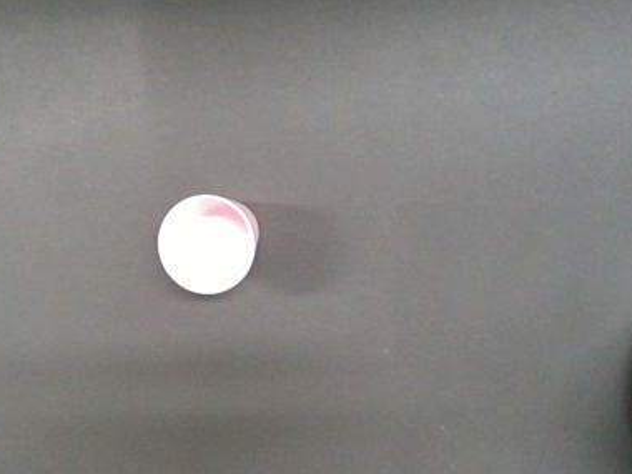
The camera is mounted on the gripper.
> Guess how far pixel (x=621, y=286) is from the lens.
[A] 5 in
[B] 2 in
[C] 22 in
[D] 11 in
C
> How far is the cup seen at (x=205, y=245) to pixel (x=320, y=210)?
[A] 18 in
[B] 37 in
[C] 4 in
[D] 9 in
C
> distance camera the cup seen at (x=205, y=245)
[A] 12 in
[B] 21 in
[C] 36 in
[D] 64 in
B
> please estimate depth for pixel (x=466, y=370)
[A] 23 in
[B] 42 in
A
> Guess how far pixel (x=424, y=153) is from the lens.
[A] 22 in
[B] 105 in
[C] 10 in
[D] 48 in
A
> Estimate the true distance between pixel (x=113, y=338) and pixel (x=604, y=320).
[A] 17 in
[B] 9 in
A
